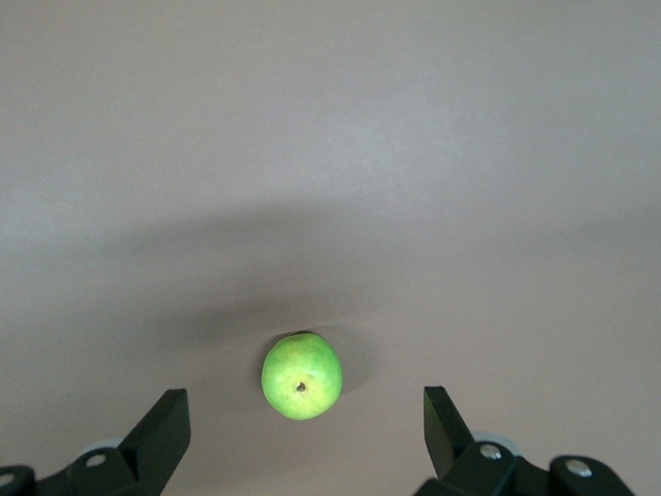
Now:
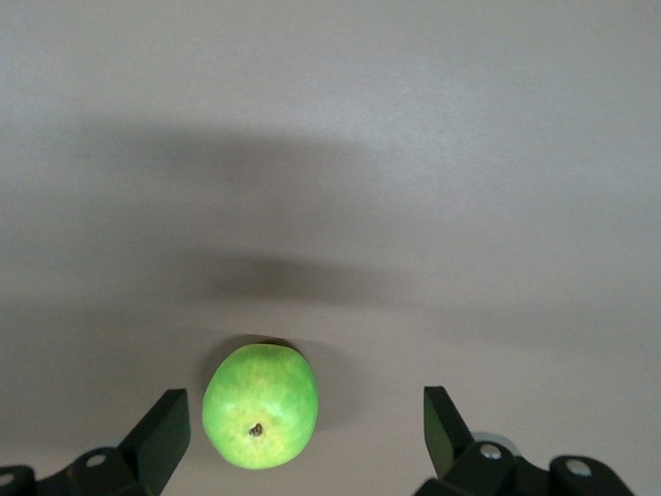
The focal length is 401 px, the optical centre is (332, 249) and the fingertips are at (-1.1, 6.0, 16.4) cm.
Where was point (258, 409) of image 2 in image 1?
[297, 371]
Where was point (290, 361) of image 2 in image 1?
[311, 338]
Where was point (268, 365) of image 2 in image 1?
[296, 344]
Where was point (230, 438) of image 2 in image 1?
[286, 397]
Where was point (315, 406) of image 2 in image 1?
[337, 362]
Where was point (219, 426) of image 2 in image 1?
[276, 391]
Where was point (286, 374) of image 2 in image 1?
[310, 346]
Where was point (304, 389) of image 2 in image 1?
[325, 352]
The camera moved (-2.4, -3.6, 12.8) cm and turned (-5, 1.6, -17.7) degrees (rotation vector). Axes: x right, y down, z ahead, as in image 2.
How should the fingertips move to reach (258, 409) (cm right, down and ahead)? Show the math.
Same point in image 1: (297, 371)
Lens distortion: small
Corrected for the turn = (297, 371) rotated by (5, -1.6, 17.7) degrees = (257, 317)
Disparity in y = 317 - 409 = -92 px
Pixels from centre = 317 - 249 = 68 px
Depth = (focal length · move down - pixels from centre · move ahead) / disparity = (401 · (-3.6) - 68 · 12.8) / (-92) = (-1443.6 - 870.4) / (-92) = -2314 / (-92) = 25.2 cm
Right of the camera = (x - centre x) · depth / focal length = (258 - 332) · 25.2 / 401 = -4.7 cm
Down from the camera = (y - centre y) · depth / focal length = (409 - 249) · 25.2 / 401 = 10.1 cm
Offset = (right, down, depth) - fingertips = (-4.7, 10.1, 25.2) - (-1.1, 6.0, 16.4) = (-3.6, 4.1, 8.8) cm
Would the fingertips close on that exact spot? no
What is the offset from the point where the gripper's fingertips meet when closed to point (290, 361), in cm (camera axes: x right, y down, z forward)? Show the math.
Same point in image 1: (311, 338)
Lens distortion: small
Corrected for the turn = (311, 338) rotated by (5, -1.6, 17.7) degrees = (280, 291)
Disparity in y = 291 - 361 = -70 px
Pixels from centre = 291 - 249 = 42 px
Depth = (focal length · move down - pixels from centre · move ahead) / disparity = (401 · (-3.6) - 42 · 12.8) / (-70) = (-1443.6 - 537.6) / (-70) = -1981.2 / (-70) = 28.3 cm
Right of the camera = (x - centre x) · depth / focal length = (290 - 332) · 28.3 / 401 = -3.0 cm
Down from the camera = (y - centre y) · depth / focal length = (361 - 249) · 28.3 / 401 = 7.9 cm
Offset = (right, down, depth) - fingertips = (-3.0, 7.9, 28.3) - (-1.1, 6.0, 16.4) = (-1.9, 1.9, 11.9) cm
Would the fingertips close on that exact spot? no
